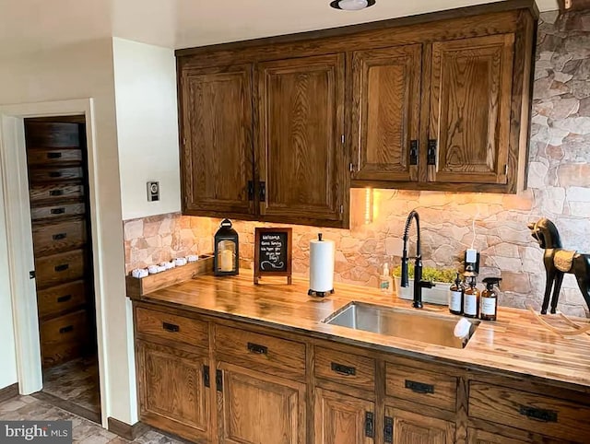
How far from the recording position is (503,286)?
2.61 metres

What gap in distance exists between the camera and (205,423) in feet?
9.23

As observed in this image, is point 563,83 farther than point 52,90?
No

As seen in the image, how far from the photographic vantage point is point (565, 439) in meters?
1.87

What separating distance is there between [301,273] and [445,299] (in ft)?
3.09

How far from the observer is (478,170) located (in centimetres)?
228

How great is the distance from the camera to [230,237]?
10.6 ft

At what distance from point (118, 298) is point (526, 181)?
2.31 metres

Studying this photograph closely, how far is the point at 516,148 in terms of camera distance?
7.18 ft

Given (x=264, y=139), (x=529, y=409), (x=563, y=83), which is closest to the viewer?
(x=529, y=409)

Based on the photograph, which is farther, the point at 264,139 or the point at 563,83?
the point at 264,139

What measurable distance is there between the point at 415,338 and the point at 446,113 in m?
1.15

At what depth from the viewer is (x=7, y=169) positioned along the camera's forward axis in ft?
11.2

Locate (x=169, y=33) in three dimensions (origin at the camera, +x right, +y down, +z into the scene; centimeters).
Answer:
(-65, -97, 263)

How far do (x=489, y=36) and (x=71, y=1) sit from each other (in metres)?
1.74

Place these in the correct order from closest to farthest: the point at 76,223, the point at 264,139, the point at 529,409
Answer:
the point at 529,409
the point at 264,139
the point at 76,223

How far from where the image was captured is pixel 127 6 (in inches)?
84.0

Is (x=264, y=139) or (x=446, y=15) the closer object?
(x=446, y=15)

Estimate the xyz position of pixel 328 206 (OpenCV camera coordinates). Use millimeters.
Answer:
(177, -80, 2688)

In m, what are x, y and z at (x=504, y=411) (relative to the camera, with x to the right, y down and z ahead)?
(0.81, 0.73, 1.96)

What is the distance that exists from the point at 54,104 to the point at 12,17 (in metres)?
0.84

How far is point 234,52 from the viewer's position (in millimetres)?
2859

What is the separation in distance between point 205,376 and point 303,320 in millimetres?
705
